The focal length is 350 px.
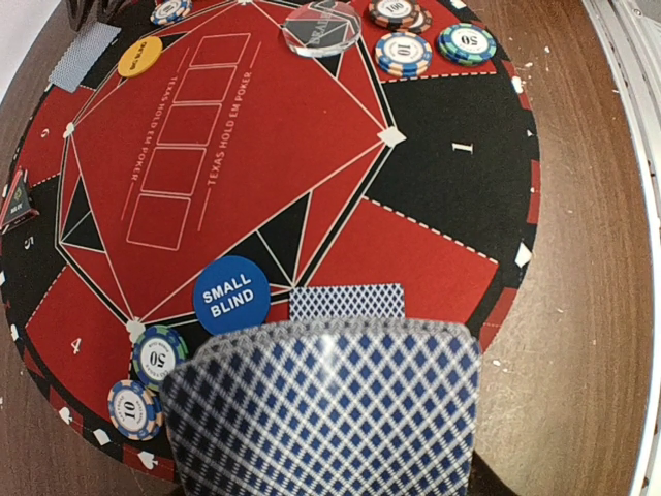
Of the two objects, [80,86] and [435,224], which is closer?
[435,224]

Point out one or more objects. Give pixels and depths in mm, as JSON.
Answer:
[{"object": "blue SMALL BLIND button", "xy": [232, 292], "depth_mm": 192}]

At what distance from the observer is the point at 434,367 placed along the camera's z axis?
6.2 centimetres

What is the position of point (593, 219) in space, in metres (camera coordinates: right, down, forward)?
(0.167, -0.026, 0.187)

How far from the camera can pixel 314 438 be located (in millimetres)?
61

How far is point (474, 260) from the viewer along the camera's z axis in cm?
18.7

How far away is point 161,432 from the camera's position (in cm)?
18.2

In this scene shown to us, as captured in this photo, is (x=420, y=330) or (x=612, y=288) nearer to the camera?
(x=420, y=330)

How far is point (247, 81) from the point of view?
0.744ft

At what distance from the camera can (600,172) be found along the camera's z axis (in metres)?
0.193

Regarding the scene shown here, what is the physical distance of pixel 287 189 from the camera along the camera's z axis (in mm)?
206

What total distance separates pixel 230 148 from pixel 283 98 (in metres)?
0.050

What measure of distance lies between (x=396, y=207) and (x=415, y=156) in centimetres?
3.6

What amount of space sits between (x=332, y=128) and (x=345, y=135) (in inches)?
0.41

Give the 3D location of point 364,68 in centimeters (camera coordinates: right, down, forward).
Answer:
(1.7, -13.3, 22.0)

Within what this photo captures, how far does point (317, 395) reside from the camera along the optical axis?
0.061 m

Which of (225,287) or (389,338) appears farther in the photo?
(225,287)

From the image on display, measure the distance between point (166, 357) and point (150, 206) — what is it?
0.103m
